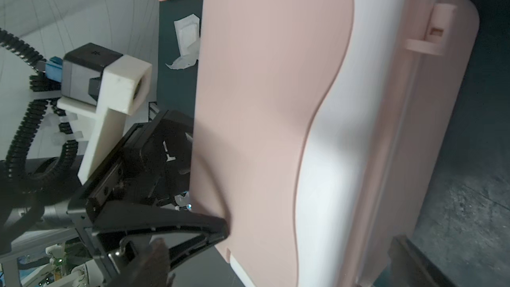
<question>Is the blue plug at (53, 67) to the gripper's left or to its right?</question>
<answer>Left.</answer>
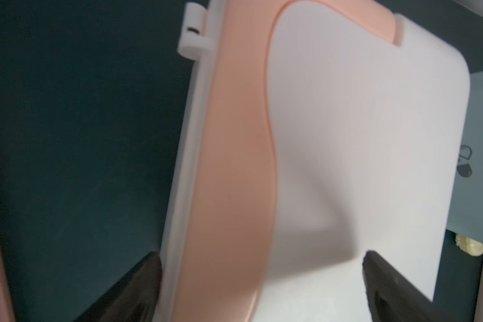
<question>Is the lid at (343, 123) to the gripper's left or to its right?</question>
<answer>Right.</answer>
